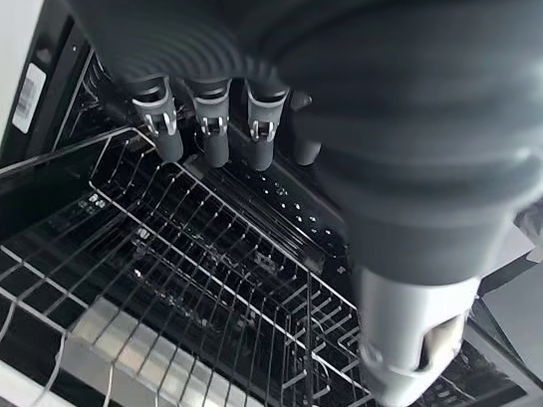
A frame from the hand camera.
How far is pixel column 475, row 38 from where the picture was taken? 4.2 cm
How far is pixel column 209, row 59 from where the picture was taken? 7.9 cm
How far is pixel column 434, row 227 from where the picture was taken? 5.7 cm
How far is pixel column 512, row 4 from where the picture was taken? 4.0 cm
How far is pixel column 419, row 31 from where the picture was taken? 4.3 cm
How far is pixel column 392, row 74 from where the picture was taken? 4.7 cm
